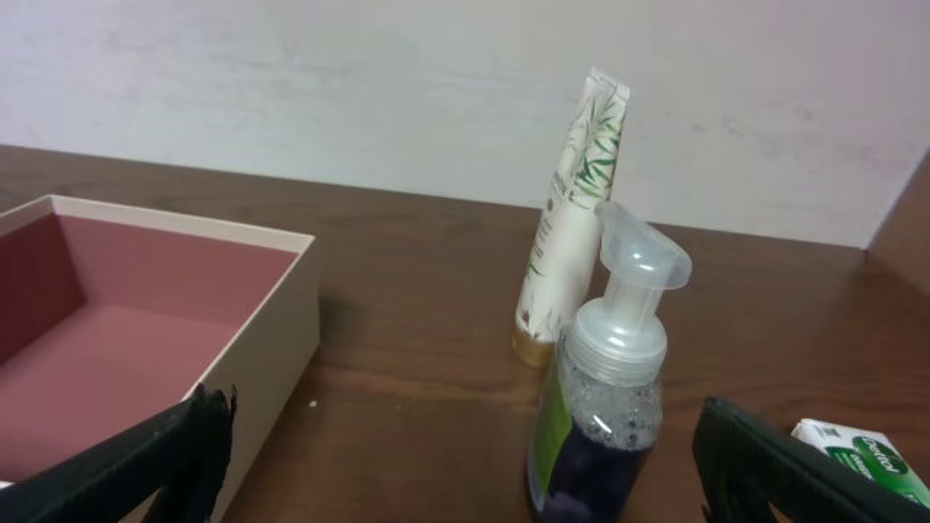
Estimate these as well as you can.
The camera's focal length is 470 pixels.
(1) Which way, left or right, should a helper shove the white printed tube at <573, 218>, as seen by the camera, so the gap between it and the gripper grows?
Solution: right
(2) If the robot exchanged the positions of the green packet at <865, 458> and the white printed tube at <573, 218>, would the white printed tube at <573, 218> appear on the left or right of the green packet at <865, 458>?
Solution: right
